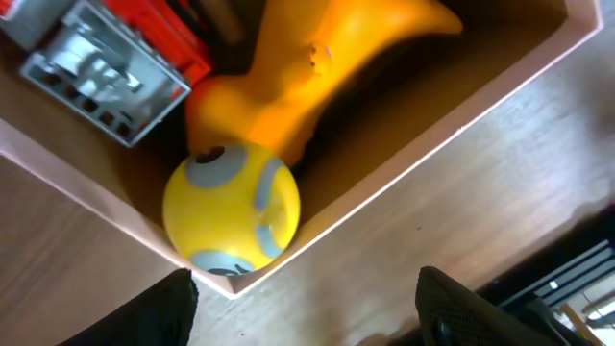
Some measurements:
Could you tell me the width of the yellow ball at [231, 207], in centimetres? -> 5.6 cm.
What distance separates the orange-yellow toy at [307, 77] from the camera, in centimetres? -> 13.6 cm.
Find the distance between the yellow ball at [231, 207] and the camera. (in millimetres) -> 118 mm.
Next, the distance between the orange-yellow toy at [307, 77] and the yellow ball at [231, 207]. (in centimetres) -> 6.4 cm.
